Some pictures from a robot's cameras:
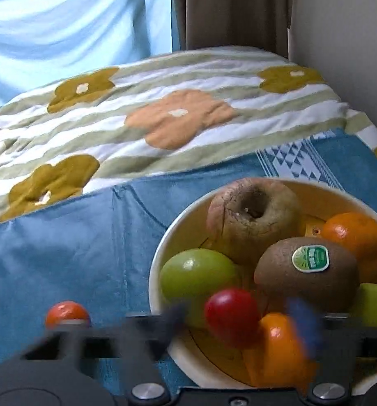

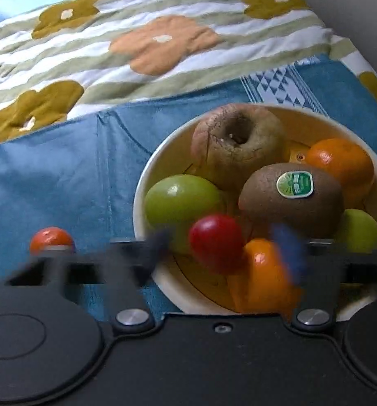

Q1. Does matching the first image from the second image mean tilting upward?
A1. Yes.

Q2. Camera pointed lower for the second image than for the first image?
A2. Yes.

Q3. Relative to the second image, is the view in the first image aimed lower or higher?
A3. Higher.

